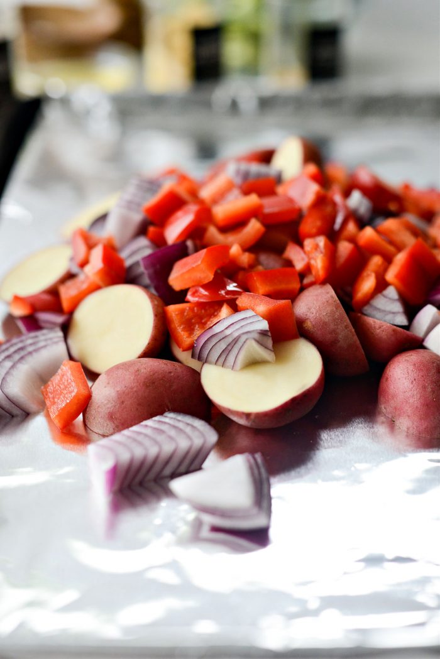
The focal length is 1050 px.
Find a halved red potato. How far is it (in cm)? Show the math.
Location: (144, 394)
Opposite edges: (87, 406), (199, 384)
Size in pixels = sqrt((199 - 87)**2 + (406 - 384)**2) = 114 px
Actual size ~ 4.2 cm
Depth = focal length * actual size / size in pixels = 1050 * 4.2 / 114 = 38.7 cm
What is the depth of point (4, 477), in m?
0.373
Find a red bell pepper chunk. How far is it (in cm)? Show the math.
Location: (66, 393)
Opposite edges: (58, 428), (74, 362)
Size in pixels = sqrt((74 - 58)**2 + (428 - 362)**2) = 68 px
Actual size ~ 2.5 cm
Depth = focal length * actual size / size in pixels = 1050 * 2.5 / 68 = 38.6 cm
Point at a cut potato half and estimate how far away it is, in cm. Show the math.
Location: (268, 386)
Opposite edges: (212, 401), (322, 372)
Size in pixels = sqrt((322 - 212)**2 + (401 - 372)**2) = 114 px
Actual size ~ 4.2 cm
Depth = focal length * actual size / size in pixels = 1050 * 4.2 / 114 = 38.7 cm
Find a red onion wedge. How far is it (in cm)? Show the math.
Location: (150, 452)
Opposite edges: (91, 471), (216, 431)
Size in pixels = sqrt((216 - 91)**2 + (471 - 431)**2) = 131 px
Actual size ~ 4.6 cm
Depth = focal length * actual size / size in pixels = 1050 * 4.6 / 131 = 36.9 cm
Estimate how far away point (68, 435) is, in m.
0.390
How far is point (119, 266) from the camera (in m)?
0.438
